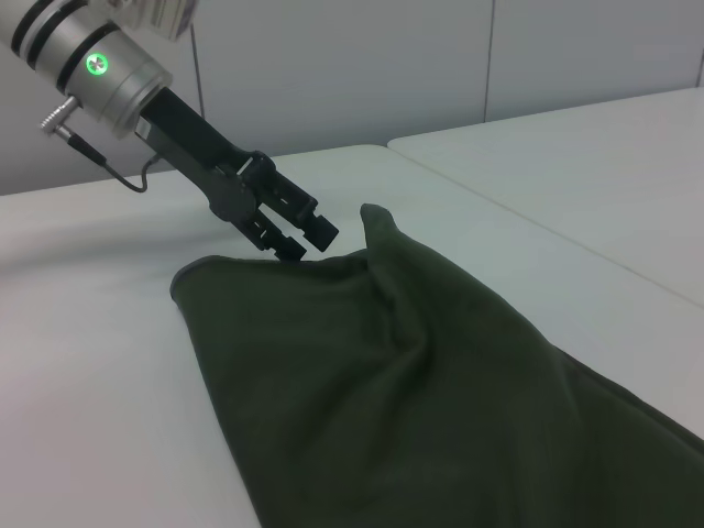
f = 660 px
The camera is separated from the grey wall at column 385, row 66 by eight hundred sixty-four millimetres.
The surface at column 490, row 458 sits three hundred thirty-two millimetres from the camera.
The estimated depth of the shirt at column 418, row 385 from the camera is three hundred eighty-two millimetres.
